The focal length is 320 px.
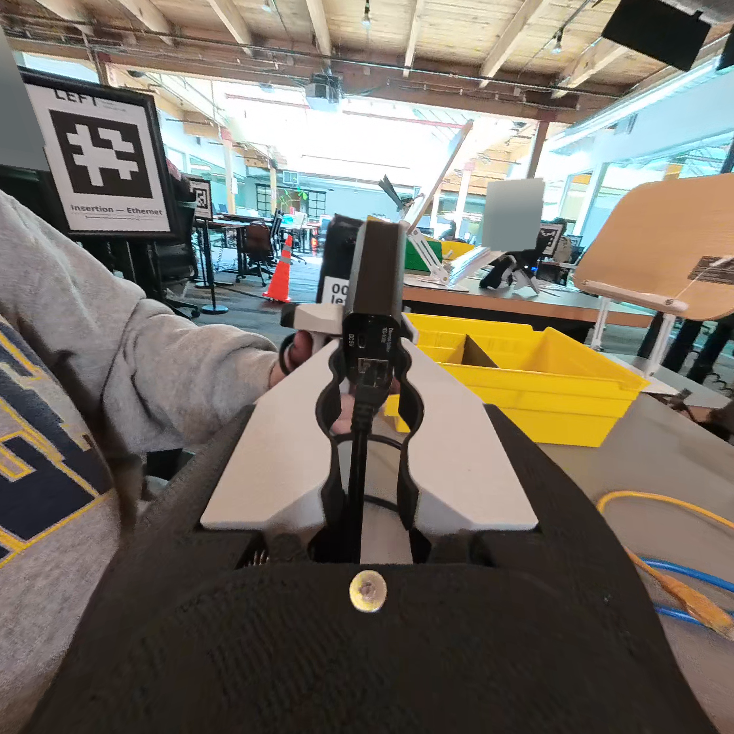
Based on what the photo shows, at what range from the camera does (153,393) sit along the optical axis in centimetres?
32.6

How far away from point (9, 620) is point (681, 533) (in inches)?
19.04

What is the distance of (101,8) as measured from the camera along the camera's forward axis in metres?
4.439

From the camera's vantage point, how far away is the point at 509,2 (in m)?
3.743

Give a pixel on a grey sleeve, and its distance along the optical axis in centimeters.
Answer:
(156,360), 32.8 centimeters

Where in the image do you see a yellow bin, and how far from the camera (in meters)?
(526, 384), 0.359 meters

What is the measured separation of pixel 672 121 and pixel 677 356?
15.348 feet

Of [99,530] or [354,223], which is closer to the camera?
[99,530]

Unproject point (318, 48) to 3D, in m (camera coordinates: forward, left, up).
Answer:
(4.821, 0.711, 4.762)

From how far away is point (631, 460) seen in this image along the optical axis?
0.390 metres

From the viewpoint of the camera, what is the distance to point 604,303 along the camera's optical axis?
2.310ft

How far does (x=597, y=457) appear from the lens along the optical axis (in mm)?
388

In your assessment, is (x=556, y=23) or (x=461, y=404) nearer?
(x=461, y=404)

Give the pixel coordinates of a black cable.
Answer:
[359, 434]

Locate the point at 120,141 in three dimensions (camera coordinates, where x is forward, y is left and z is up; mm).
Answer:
(737, 559, 512)

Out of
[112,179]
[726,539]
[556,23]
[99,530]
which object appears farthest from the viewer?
[556,23]

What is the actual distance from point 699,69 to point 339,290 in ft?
17.575

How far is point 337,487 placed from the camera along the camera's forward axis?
0.076 meters

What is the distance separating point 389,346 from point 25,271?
30.7cm

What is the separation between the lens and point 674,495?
0.338 m
